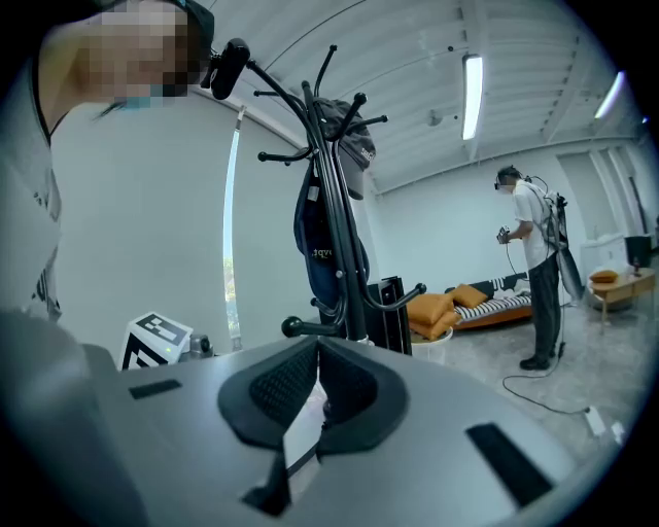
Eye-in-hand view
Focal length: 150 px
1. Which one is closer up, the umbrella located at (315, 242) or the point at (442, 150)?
The umbrella located at (315, 242) is in front.
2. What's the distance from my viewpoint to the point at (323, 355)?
0.095 metres, roughly.
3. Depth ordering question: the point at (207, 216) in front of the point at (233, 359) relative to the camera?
no
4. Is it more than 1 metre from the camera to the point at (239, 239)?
no
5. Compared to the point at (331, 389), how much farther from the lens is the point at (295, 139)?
1.192 metres farther.
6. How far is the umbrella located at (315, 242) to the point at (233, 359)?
roughly 0.225 metres
